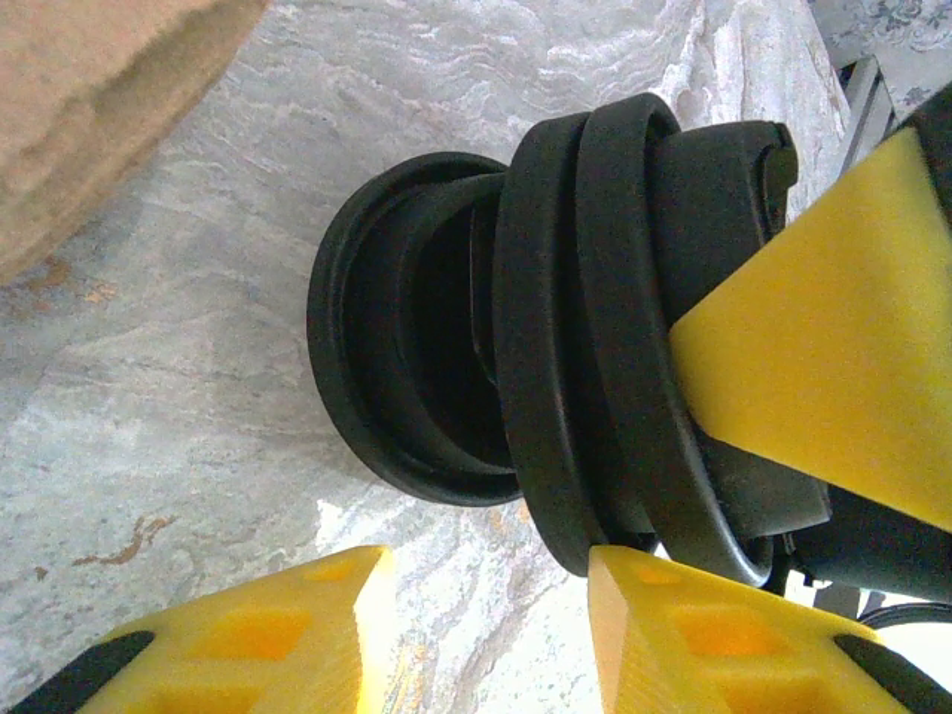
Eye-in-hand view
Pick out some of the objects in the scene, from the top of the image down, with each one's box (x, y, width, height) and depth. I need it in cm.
- black plastic cylindrical part: [576, 95, 196, 491], 7.4 cm
- black plastic cylindrical part: [649, 122, 181, 418], 8.0 cm
- black plastic cylindrical part: [308, 153, 211, 353], 11.6 cm

